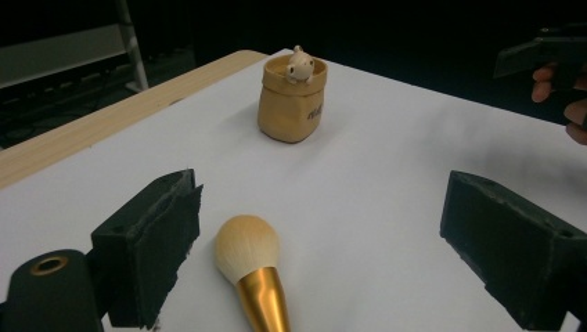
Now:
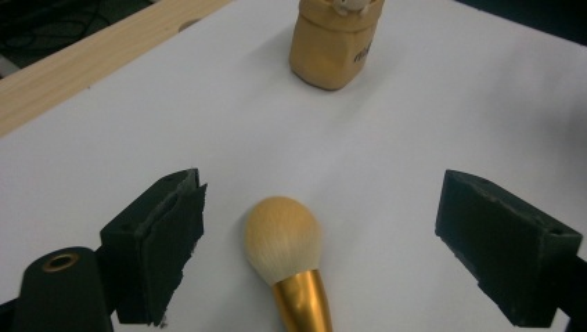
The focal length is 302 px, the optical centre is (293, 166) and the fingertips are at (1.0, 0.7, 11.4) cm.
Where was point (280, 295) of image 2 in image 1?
[242, 288]
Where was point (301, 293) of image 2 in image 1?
[259, 286]
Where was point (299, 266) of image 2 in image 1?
[259, 263]
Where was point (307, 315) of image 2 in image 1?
[265, 304]
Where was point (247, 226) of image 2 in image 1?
[217, 236]
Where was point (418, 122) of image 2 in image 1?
[366, 163]
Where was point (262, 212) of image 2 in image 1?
[229, 224]
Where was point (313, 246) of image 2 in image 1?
[270, 248]
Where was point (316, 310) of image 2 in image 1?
[273, 300]
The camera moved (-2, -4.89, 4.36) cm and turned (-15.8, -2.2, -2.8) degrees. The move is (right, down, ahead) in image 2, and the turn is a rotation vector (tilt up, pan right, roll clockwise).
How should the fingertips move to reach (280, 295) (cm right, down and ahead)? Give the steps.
Same point in image 1: (242, 288)
Lens distortion: small
Without the rotation = (242, 288) rotated by (15.8, 2.2, 2.8) degrees = (253, 196)
Parallax in y = 196 − 295 = -99 px
Pixels from centre = 196 − 166 = 30 px
Depth = (focal length × move down − pixels from centre × move ahead) ÷ parallax = (302 × (-4.89) − 30 × 4.36) ÷ (-99) = (-1476.78 − 130.8) ÷ (-99) = -1607.58 ÷ (-99) = 16.2 cm
Right of the camera = (x − centre x) × depth ÷ focal length = (280 − 293) × 16.2 ÷ 302 = -0.7 cm
Down from the camera = (y − centre y) × depth ÷ focal length = (295 − 166) × 16.2 ÷ 302 = 6.9 cm
From the fingertips = (right, down, depth) − fingertips = (-0.7, 6.9, 16.2) − (1.0, 0.7, 11.4) = (-1.7, 6.2, 4.8) cm
Between the fingers? no
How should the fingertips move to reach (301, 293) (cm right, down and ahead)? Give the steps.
Same point in image 1: (259, 286)
Lens distortion: small
Without the rotation = (259, 286) rotated by (15.8, 2.2, 2.8) degrees = (269, 195)
Parallax in y = 195 − 293 = -98 px
Pixels from centre = 195 − 166 = 29 px
Depth = (focal length × move down − pixels from centre × move ahead) ÷ parallax = (302 × (-4.89) − 29 × 4.36) ÷ (-98) = (-1476.78 − 126.44) ÷ (-98) = -1603.22 ÷ (-98) = 16.4 cm
Right of the camera = (x − centre x) × depth ÷ focal length = (301 − 293) × 16.4 ÷ 302 = 0.4 cm
Down from the camera = (y − centre y) × depth ÷ focal length = (293 − 166) × 16.4 ÷ 302 = 6.9 cm
From the fingertips = (right, down, depth) − fingertips = (0.4, 6.9, 16.4) − (1.0, 0.7, 11.4) = (-0.6, 6.2, 5.0) cm
Between the fingers? no
